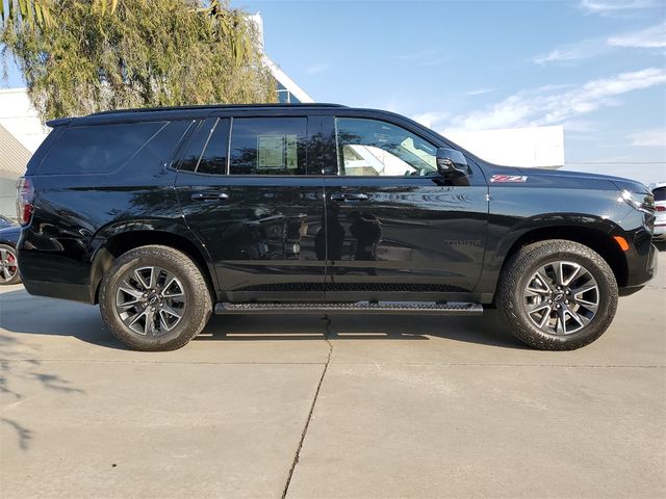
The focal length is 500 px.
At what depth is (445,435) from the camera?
109 inches

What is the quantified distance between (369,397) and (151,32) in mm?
11359

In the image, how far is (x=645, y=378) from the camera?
358cm

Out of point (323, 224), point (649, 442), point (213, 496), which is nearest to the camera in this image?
point (213, 496)

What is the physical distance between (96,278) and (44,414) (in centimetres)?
150

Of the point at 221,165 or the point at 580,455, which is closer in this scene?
the point at 580,455

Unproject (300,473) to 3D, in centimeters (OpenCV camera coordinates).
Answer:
(-16, 109, 240)

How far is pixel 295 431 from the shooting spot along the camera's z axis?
2.81 meters

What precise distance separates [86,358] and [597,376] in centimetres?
405

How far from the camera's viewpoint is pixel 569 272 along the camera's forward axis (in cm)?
414

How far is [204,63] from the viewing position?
12336 millimetres

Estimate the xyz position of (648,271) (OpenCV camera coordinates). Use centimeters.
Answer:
(266, 19, 418)

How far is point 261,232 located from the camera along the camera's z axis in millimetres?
4156

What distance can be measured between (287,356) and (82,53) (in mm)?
10946

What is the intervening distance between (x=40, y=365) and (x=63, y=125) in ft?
6.93

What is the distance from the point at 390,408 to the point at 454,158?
2.02 metres

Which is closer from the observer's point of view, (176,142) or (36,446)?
(36,446)

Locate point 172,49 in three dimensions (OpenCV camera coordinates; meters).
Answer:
(-3.87, -4.82, 11.91)

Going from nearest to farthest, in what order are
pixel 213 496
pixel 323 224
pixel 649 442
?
pixel 213 496, pixel 649 442, pixel 323 224

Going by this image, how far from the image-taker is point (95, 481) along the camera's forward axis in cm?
234

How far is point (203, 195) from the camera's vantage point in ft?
13.6

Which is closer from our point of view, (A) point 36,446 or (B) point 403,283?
(A) point 36,446

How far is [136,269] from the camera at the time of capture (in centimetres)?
423
